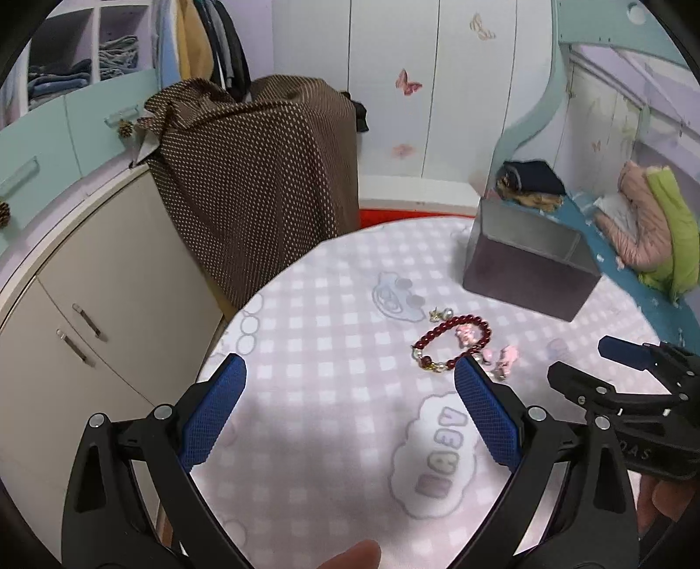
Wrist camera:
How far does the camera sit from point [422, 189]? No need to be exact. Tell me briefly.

117 cm.

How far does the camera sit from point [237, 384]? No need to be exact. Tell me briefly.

10 cm.

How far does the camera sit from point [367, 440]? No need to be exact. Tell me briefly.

16 cm.

